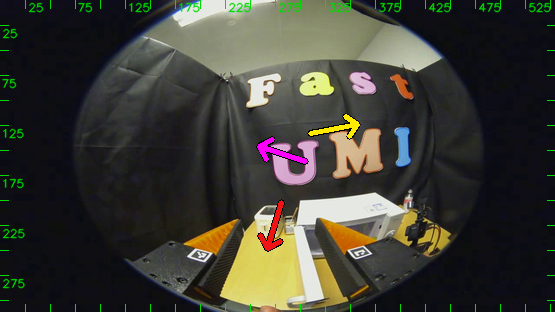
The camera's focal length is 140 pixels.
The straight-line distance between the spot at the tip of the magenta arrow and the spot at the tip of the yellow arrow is 0.654m.
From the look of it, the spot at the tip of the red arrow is 0.546m from the camera.
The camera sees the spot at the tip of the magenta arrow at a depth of 0.894m.
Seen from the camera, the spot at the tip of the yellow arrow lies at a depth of 0.745m.
